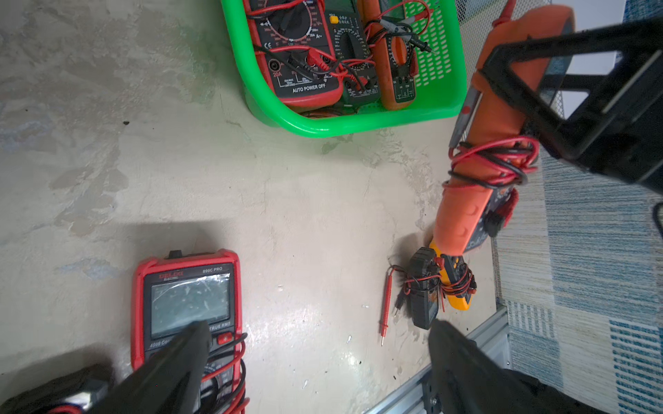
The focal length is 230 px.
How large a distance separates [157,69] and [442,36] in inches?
15.76

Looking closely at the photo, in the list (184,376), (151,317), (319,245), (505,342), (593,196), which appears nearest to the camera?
(184,376)

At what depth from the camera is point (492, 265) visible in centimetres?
63.8

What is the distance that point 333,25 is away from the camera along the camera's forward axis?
0.963 ft

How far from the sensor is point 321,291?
313mm

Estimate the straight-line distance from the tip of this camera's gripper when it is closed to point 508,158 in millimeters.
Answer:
166

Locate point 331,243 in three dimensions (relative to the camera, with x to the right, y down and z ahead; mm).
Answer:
(15, 56, 327)

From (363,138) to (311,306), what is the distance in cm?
24.8

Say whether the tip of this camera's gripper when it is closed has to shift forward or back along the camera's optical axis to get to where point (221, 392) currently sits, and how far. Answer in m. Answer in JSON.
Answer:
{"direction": "forward", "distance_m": 0.096}

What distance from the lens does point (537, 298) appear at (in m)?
0.585

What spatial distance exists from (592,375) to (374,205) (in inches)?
25.27

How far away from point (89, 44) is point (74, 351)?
239mm

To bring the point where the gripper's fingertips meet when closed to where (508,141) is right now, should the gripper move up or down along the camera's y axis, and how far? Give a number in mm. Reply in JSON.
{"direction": "up", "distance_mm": 89}

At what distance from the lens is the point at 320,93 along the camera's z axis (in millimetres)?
233

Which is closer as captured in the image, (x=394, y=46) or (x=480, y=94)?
(x=480, y=94)

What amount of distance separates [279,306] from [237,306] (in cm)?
8.3

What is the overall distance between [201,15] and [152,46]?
0.064 m

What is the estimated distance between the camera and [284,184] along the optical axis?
29.2cm

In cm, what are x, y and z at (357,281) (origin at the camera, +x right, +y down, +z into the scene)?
(5.6, 11.4, 35.0)

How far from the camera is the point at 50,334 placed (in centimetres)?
17.6

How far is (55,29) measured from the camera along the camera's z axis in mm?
187

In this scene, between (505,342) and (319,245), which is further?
(505,342)

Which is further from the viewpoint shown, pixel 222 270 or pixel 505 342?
pixel 505 342

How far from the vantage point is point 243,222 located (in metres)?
0.262

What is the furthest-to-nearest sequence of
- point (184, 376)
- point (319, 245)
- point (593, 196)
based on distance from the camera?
point (593, 196)
point (319, 245)
point (184, 376)

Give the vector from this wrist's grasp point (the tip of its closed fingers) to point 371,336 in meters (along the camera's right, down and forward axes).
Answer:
(0.079, 0.146, 0.264)

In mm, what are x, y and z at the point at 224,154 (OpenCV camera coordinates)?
(-105, -47, 255)
